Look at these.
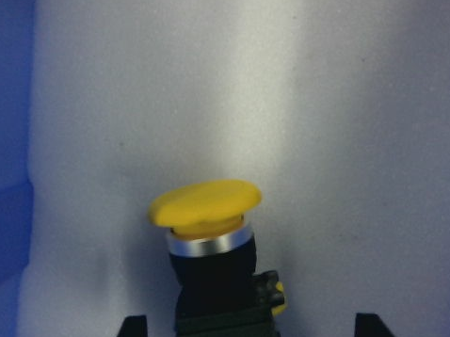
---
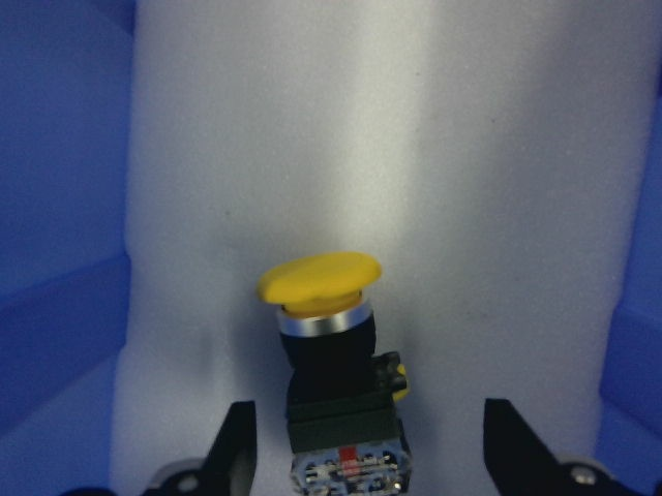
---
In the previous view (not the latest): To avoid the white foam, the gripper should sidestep left.
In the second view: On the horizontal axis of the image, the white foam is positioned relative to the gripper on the right.
